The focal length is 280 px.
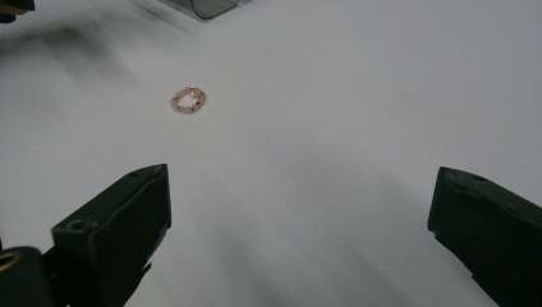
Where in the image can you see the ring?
[188,100]

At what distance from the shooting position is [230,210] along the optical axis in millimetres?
148

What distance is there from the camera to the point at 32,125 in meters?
0.217

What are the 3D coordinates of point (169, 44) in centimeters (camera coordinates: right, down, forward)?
(-10.0, -10.8, 27.4)

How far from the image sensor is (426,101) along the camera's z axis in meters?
0.179

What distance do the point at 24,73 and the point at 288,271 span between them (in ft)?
1.052

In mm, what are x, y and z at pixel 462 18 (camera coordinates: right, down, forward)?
(163, -115, 235)

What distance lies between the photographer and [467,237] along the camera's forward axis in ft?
0.258

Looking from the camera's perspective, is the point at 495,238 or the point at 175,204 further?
the point at 175,204

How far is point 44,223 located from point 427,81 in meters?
0.256

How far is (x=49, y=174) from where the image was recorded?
0.592 ft

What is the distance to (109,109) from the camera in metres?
0.218

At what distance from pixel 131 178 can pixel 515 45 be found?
0.880 feet

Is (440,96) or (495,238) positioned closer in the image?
(495,238)

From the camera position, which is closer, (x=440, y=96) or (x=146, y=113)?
(x=440, y=96)

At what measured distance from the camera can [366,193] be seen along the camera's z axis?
0.144 metres

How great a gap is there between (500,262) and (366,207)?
0.070 meters

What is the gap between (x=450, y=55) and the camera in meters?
0.206
